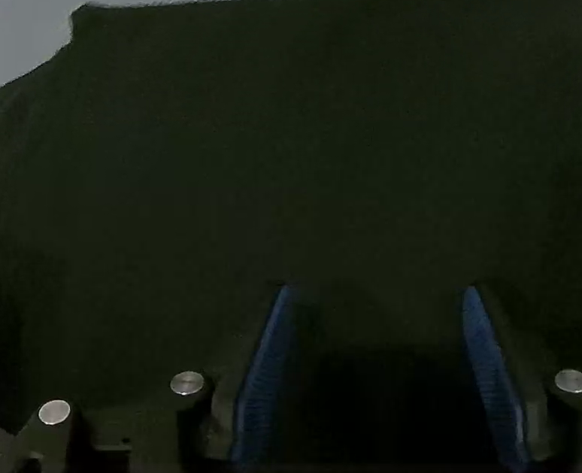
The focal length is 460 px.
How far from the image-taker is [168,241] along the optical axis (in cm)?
16.8

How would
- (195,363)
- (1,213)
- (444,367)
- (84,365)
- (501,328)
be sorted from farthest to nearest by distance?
(1,213)
(84,365)
(195,363)
(444,367)
(501,328)

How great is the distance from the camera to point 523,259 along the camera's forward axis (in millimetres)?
115

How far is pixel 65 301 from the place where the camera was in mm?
184

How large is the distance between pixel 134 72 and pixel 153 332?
0.382 ft

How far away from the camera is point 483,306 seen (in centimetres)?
9.9

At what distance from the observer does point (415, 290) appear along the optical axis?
12.6cm

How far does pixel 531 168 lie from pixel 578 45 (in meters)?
0.05

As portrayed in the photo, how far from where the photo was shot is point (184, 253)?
164 mm

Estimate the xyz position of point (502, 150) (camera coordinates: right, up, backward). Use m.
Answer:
(0.061, 0.025, -0.124)

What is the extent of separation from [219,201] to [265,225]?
21mm

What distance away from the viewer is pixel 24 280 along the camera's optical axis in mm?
199

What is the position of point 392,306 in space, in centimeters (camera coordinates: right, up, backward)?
(2.8, -2.0, -12.8)

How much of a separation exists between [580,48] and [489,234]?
71mm

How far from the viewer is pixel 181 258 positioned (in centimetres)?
16.4

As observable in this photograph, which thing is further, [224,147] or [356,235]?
[224,147]

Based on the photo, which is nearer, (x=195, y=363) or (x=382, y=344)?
(x=382, y=344)

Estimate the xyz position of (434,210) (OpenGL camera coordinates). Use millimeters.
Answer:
(41, 7, -129)

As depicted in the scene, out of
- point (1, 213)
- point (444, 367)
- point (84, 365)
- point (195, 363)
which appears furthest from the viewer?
point (1, 213)

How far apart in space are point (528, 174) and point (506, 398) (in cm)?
7.1

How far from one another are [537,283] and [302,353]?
0.07m

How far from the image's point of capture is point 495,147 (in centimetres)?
12.5

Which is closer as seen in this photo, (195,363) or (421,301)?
(421,301)
